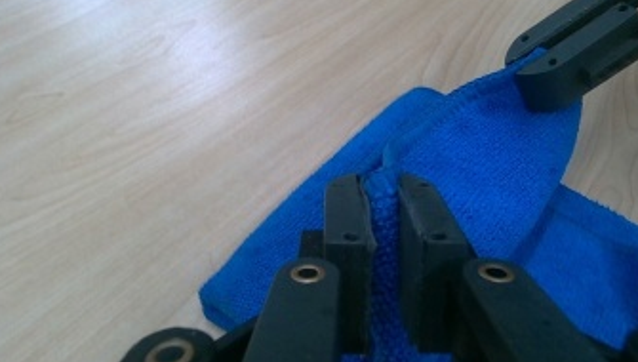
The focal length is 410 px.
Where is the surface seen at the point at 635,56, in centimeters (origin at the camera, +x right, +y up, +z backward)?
(10.6, 4.2, -13.4)

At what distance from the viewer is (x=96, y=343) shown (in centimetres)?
15.9

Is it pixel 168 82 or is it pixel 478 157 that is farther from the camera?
pixel 168 82

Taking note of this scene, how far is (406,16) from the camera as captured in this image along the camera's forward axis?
0.302 metres

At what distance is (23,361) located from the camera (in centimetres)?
15.5

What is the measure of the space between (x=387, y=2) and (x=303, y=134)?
15.2cm

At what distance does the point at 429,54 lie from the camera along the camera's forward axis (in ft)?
0.901

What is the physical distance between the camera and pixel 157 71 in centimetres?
25.7

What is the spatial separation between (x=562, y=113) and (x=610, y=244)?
0.239 feet

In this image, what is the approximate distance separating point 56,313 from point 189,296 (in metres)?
0.052

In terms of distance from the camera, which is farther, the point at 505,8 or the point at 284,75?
the point at 505,8

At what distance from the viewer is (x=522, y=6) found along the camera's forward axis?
31.5cm

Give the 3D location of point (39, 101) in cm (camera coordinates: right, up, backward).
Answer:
(-15.8, 4.5, -23.9)

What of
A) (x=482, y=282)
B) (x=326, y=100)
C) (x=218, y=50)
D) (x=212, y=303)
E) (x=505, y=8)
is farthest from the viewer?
(x=505, y=8)

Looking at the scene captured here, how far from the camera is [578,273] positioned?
174 millimetres

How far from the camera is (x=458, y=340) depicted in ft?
0.231

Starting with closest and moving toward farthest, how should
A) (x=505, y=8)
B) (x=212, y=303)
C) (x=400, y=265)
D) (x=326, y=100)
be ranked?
(x=400, y=265) < (x=212, y=303) < (x=326, y=100) < (x=505, y=8)

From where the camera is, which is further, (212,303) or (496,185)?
(212,303)

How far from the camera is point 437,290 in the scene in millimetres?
75

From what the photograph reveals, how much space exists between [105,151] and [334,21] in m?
0.174

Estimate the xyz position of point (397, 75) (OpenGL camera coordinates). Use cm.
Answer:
(4.9, 6.7, -26.0)

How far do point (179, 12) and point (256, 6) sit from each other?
0.177ft

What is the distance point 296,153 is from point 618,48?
0.471ft
